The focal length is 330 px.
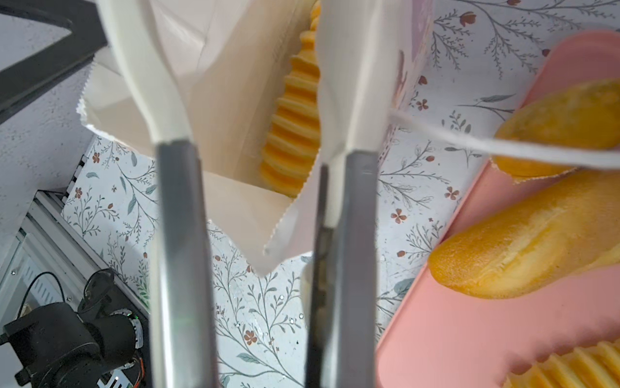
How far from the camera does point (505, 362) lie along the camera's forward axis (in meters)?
0.322

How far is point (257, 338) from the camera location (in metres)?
0.390

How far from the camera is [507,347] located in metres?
0.323

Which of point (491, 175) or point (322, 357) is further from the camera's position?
point (491, 175)

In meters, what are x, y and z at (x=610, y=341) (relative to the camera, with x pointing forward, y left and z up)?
(0.307, -0.241, -0.111)

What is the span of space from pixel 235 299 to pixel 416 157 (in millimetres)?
261

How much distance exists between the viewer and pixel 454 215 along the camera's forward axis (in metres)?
0.336

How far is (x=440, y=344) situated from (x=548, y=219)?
142mm

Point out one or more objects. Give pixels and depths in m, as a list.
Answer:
- oval bun (578,118): 0.280 m
- long loaf (563,239): 0.275 m

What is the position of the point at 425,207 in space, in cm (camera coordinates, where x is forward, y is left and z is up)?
(35.6, -11.6, -1.2)

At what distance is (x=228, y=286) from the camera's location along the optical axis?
1.335ft

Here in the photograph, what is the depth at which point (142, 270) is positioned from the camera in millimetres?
447

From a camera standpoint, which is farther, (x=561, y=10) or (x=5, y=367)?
(x=561, y=10)

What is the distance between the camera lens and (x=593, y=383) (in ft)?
0.923

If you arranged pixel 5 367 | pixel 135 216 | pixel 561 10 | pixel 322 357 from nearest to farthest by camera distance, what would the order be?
pixel 322 357
pixel 5 367
pixel 561 10
pixel 135 216

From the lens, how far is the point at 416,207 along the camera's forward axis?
1.176 ft

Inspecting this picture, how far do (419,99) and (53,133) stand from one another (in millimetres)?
585

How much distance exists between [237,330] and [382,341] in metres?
0.170
